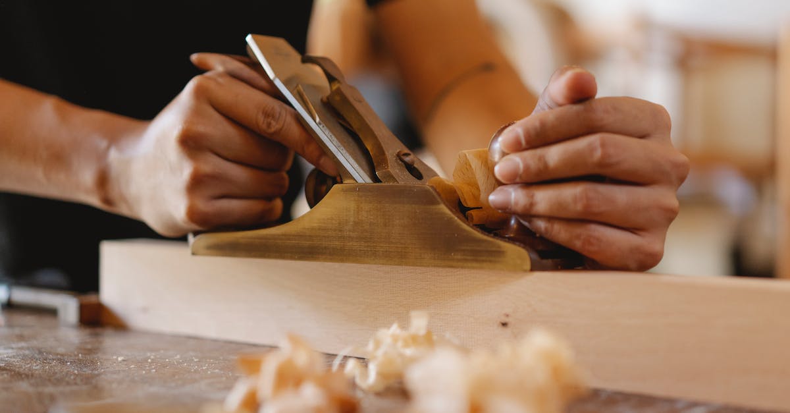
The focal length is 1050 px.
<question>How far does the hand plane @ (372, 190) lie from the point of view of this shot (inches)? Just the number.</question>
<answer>23</answer>
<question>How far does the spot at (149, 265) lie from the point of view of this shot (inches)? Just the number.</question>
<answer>28</answer>
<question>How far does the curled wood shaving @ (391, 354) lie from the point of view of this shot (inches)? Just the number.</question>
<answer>20</answer>
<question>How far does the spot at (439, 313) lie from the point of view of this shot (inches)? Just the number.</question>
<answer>23</answer>
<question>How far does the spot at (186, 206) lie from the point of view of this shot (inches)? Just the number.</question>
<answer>26</answer>
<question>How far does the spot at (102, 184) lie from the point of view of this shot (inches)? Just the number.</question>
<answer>28</answer>
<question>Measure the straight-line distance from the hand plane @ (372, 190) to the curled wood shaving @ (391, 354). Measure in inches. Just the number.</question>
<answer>4</answer>
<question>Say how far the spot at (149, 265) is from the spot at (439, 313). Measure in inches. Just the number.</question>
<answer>9</answer>
